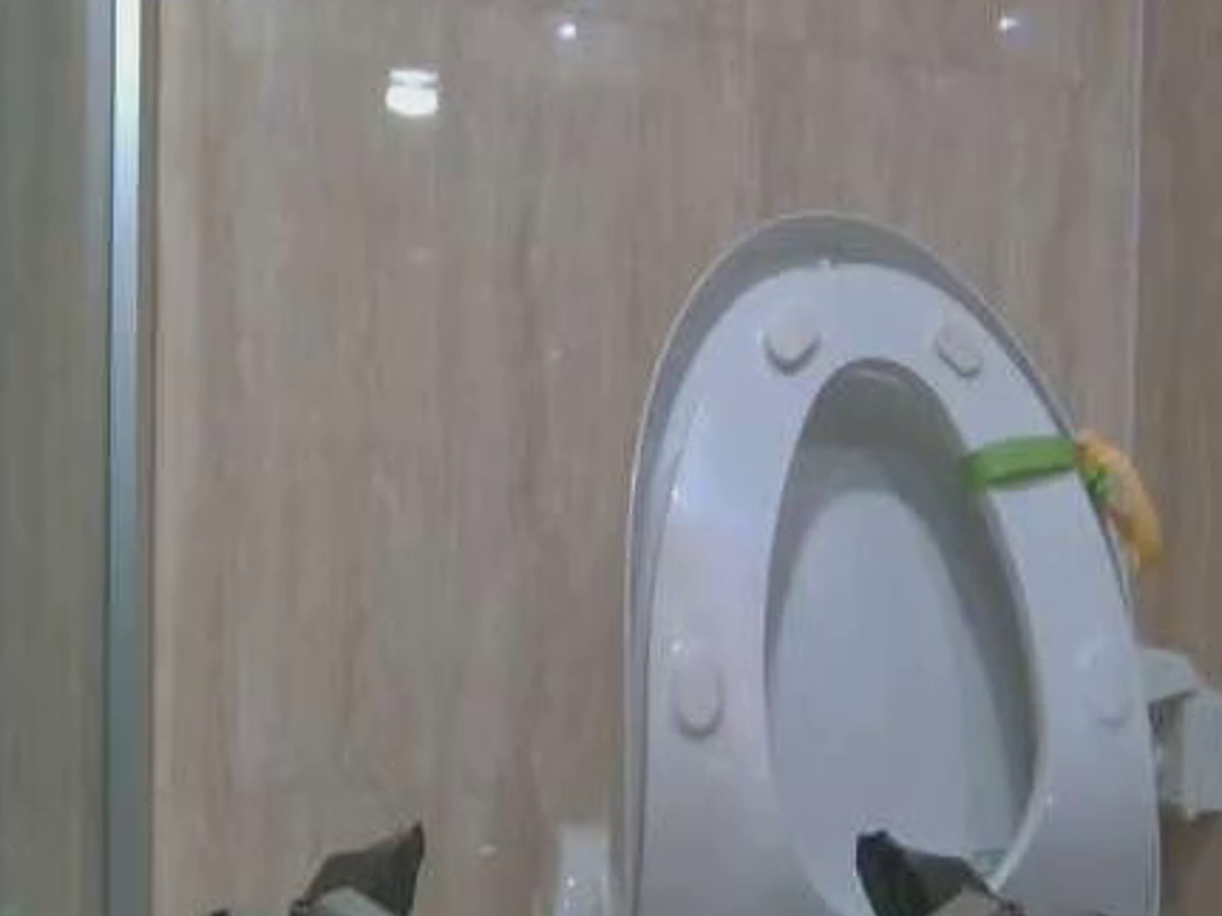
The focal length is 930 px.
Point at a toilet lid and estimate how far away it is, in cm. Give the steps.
Position in the image: (877, 645)
Endpoints: (630, 583), (1120, 594)
Span in pixels = sqrt((1120 - 630)^2 + (594 - 583)^2) = 490 px
Actual span ≈ 35.7 cm
Depth = focal length * actual span / span in pixels = 930 * 35.7 / 490 = 67.8 cm
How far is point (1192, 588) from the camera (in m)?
1.000
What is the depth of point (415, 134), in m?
0.939
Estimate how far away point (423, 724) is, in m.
0.934
